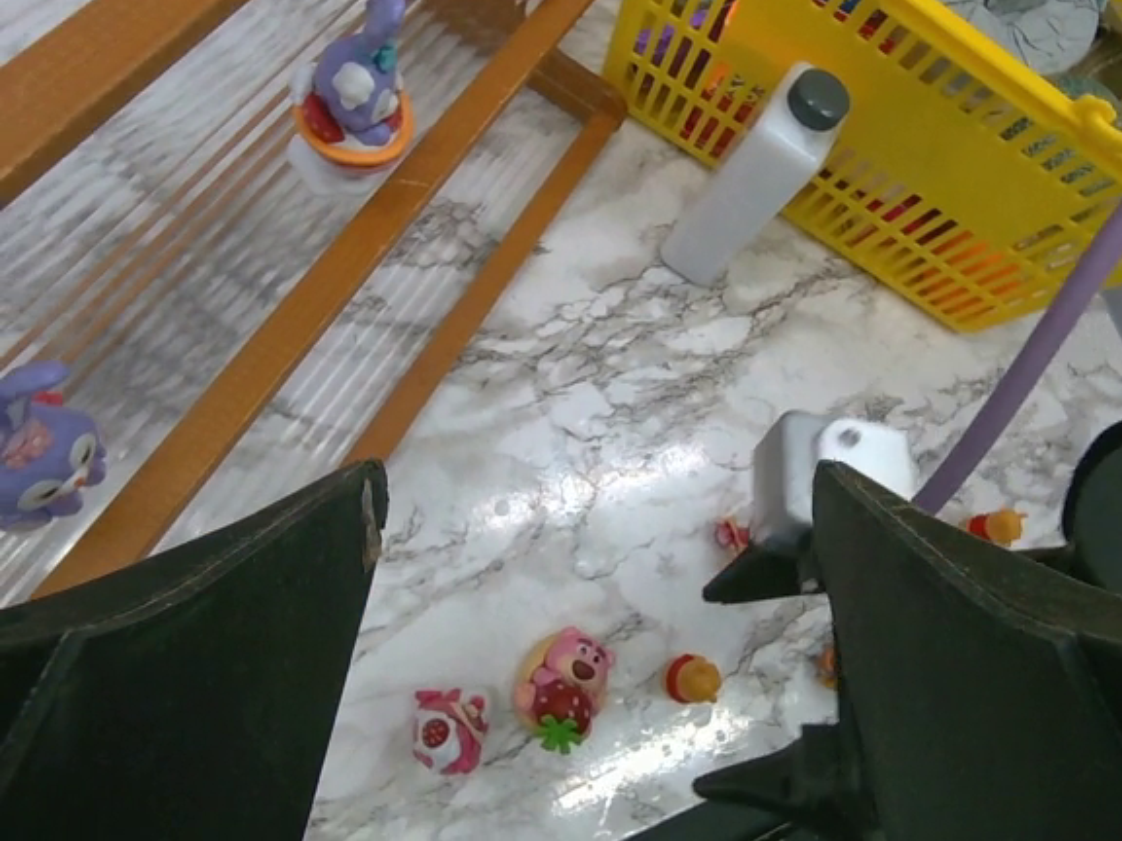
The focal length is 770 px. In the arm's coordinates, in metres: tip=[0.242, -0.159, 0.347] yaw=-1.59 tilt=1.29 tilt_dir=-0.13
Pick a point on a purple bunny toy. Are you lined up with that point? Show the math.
Purple bunny toy: at (49, 442)
Where the gripper would land if lowered vertically: (412, 626)
Error right in the image ~ -0.132 m
Error up in the image ~ 0.032 m
Image right, in the arm's axes = (cos(yaw), sin(yaw)) = (cos(-1.59), sin(-1.59)) = (-0.019, -1.000)
Image up, in the arm's axes = (-sin(yaw), cos(yaw)) = (1.000, -0.019)
Move = error right * image right + error up * image up = -0.132 * (-0.019, -1.000) + 0.032 * (1.000, -0.019) = (0.035, 0.131) m
Goal = tip + move = (0.242, -0.159) + (0.035, 0.131) = (0.277, -0.028) m
Length of the move = sqrt(0.035**2 + 0.131**2) = 0.136 m
Lined up (within 0.02 m)? 0.136 >= 0.02, so no
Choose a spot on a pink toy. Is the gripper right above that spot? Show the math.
Pink toy: at (452, 725)
Where the gripper would land if lowered vertically: (412, 626)
Error right in the image ~ 0.019 m
Error up in the image ~ -0.051 m
Image right, in the arm's axes = (cos(yaw), sin(yaw)) = (cos(-1.59), sin(-1.59)) = (-0.019, -1.000)
Image up, in the arm's axes = (-sin(yaw), cos(yaw)) = (1.000, -0.019)
Move = error right * image right + error up * image up = 0.019 * (-0.019, -1.000) + (-0.051) * (1.000, -0.019) = (-0.051, -0.018) m
Goal = tip + move = (0.242, -0.159) + (-0.051, -0.018) = (0.191, -0.177) m
Length of the move = sqrt((-0.051)**2 + (-0.018)**2) = 0.054 m
Lined up (within 0.02 m)? 0.054 >= 0.02, so no
